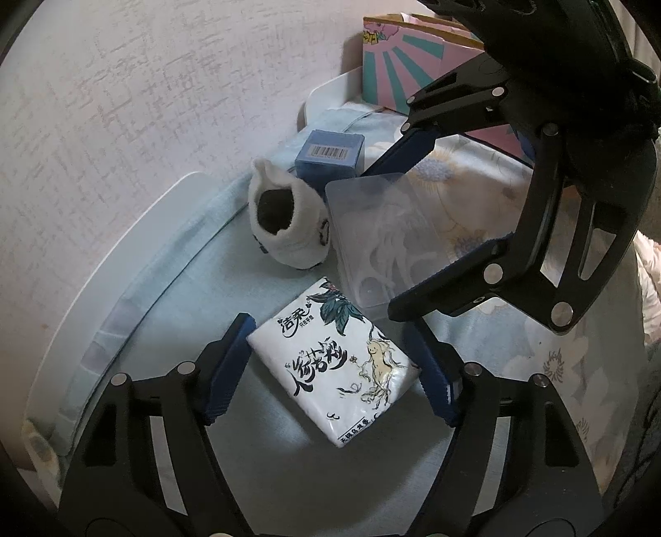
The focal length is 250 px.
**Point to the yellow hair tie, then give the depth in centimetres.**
No yellow hair tie in view, so I can't say.

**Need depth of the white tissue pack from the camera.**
9.4cm

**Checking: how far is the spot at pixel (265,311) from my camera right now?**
12.2cm

